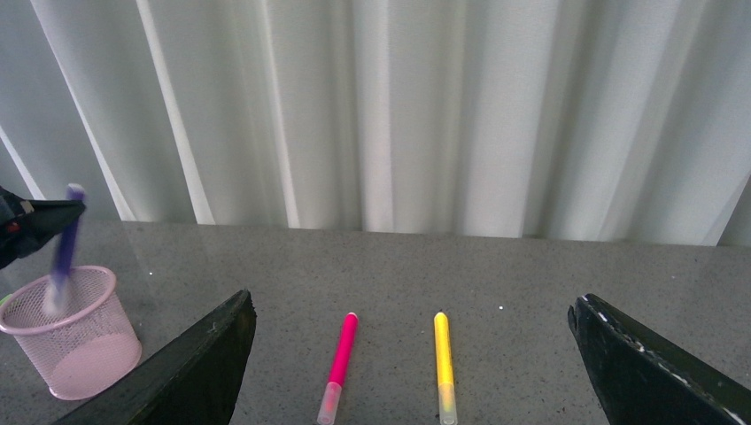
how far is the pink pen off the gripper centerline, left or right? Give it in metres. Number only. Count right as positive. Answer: -0.051
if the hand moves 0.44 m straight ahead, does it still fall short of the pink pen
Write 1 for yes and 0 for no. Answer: 0
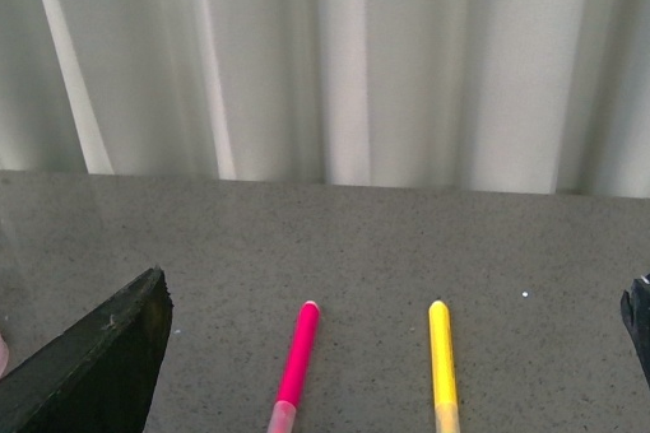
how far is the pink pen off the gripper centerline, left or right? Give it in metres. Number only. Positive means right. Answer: -0.053
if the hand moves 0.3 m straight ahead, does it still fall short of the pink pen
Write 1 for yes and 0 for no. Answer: 0
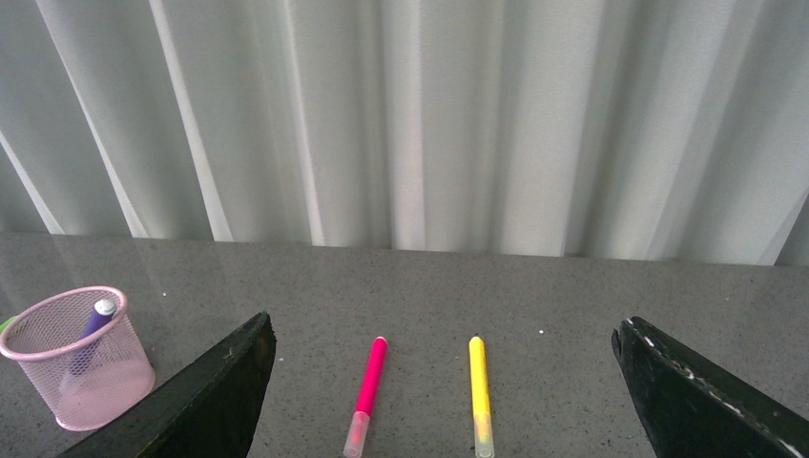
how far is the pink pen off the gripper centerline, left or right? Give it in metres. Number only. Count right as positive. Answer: -0.046
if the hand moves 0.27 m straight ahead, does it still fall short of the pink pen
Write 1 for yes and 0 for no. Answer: 0
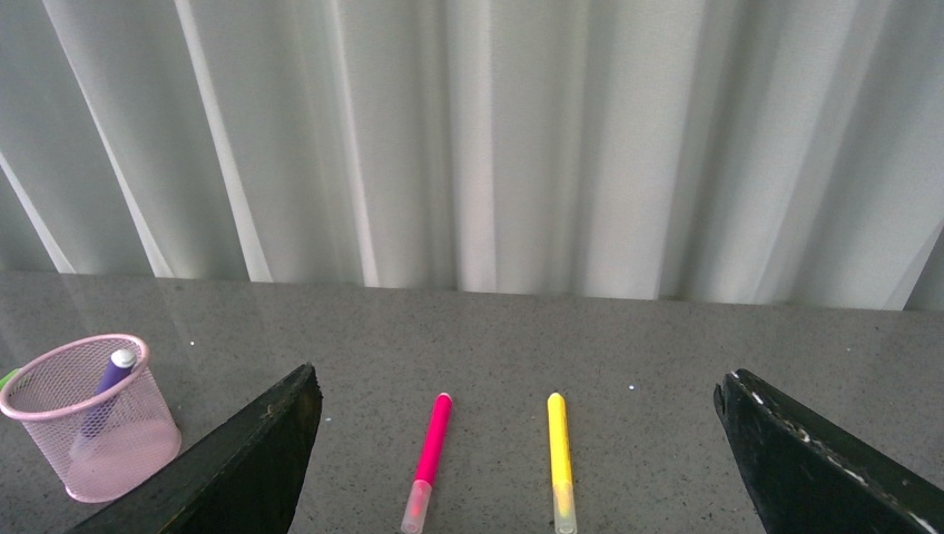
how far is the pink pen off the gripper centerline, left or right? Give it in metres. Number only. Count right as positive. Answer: -0.051
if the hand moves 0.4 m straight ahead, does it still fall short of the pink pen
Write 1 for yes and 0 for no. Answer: 0
